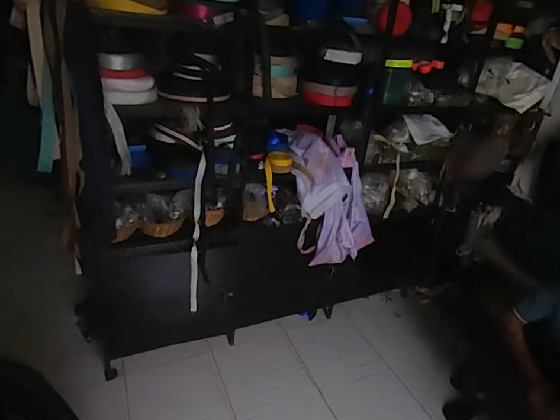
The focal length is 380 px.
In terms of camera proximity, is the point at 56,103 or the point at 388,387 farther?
the point at 388,387

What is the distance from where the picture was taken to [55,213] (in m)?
1.264

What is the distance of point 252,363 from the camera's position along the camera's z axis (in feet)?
5.819

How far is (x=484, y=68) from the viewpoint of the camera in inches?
66.64

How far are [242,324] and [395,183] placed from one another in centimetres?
99.9

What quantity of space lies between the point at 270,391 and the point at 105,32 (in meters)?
1.501

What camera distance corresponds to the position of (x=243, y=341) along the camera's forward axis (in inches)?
73.91

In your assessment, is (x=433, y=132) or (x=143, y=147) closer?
(x=143, y=147)

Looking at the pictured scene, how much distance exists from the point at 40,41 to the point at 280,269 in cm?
123.0

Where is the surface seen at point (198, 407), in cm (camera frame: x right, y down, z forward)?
(-35.3, 85.3, 165.7)

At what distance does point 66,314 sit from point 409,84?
6.146ft

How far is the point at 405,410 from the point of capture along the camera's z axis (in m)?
1.621

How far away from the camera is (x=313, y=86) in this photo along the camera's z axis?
148.8 cm

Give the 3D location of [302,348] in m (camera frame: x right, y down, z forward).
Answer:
(0.106, 0.662, 1.834)

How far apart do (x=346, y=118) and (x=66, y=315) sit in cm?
160.5

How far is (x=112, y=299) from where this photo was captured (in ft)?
5.445

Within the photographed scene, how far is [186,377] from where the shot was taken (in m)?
1.743

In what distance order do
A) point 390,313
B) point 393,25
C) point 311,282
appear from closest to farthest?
point 393,25, point 311,282, point 390,313

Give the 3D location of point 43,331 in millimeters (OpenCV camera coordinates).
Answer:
(-1117, 575, 1817)

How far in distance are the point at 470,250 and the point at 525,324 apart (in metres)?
0.723

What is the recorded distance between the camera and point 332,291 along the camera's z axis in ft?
6.756

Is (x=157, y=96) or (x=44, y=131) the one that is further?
(x=157, y=96)

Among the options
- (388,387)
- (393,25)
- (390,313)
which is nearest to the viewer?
(393,25)
